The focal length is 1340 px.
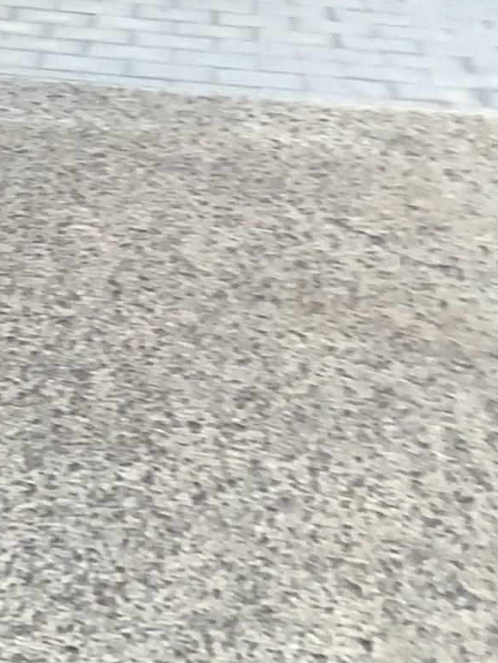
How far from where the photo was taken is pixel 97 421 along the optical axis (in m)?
2.23

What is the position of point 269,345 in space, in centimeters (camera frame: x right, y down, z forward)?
(4, 2, 248)

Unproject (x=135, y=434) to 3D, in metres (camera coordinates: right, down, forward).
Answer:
(-0.19, 0.17, 2.21)

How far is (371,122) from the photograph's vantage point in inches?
133

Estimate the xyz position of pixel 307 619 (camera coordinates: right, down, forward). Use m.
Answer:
(0.08, 0.40, 1.93)

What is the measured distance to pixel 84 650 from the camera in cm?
182

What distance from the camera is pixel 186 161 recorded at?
308 centimetres

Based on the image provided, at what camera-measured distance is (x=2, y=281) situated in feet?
8.37

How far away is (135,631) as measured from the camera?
186cm

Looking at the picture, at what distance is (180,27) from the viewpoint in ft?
13.2

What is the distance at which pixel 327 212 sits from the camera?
294 centimetres

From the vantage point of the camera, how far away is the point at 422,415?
236 cm
